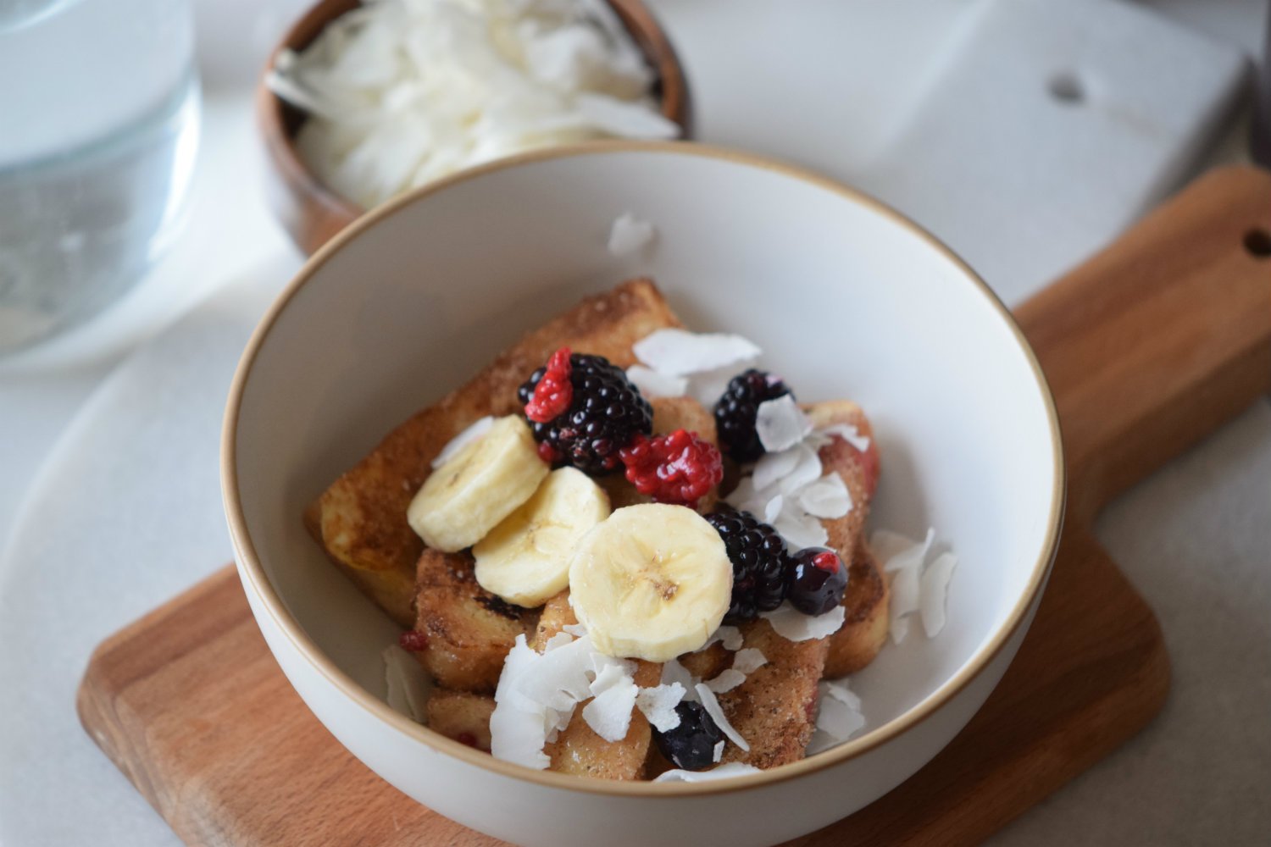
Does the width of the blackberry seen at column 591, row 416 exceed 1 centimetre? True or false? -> True
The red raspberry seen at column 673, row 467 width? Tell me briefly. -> The red raspberry seen at column 673, row 467 has a width of 1.4 centimetres.
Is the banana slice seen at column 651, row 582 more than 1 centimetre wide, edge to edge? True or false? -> True
